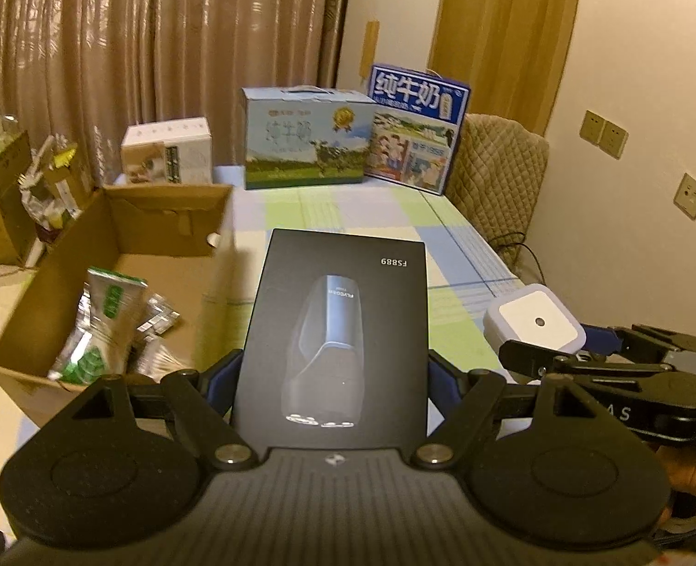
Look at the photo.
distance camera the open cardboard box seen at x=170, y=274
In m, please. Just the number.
0.48
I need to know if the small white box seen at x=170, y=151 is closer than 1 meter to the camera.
yep
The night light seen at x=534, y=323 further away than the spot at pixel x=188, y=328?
nope
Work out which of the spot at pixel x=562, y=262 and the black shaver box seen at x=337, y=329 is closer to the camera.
black shaver box seen at x=337, y=329
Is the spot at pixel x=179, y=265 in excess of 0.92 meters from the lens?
nope
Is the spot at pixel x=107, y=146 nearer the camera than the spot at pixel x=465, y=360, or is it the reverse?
spot at pixel x=465, y=360
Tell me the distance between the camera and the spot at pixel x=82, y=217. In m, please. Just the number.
0.35
